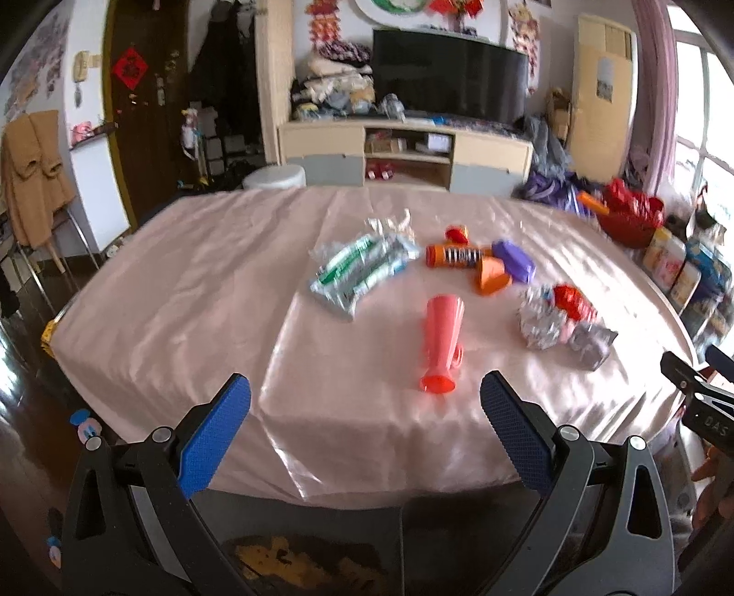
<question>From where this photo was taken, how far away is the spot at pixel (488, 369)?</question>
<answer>22.8 cm</answer>
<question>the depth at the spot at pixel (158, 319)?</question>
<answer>26.0 cm</answer>
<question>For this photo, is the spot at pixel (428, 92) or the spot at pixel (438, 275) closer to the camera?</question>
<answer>The spot at pixel (438, 275)</answer>
